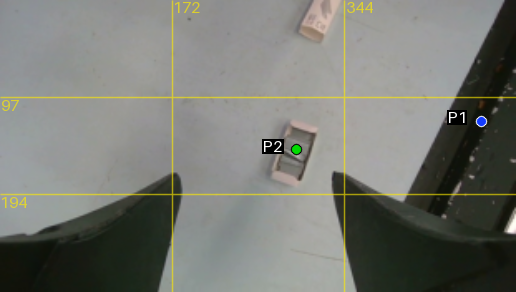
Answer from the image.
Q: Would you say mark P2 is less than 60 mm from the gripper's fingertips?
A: No
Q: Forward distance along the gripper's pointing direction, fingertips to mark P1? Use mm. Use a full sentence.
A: Depth-wise, along the approach, mark P1 lies in front of the fingers by 102 mm.
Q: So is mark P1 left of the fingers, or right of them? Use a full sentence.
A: To reach mark P1, the hand has to go right.
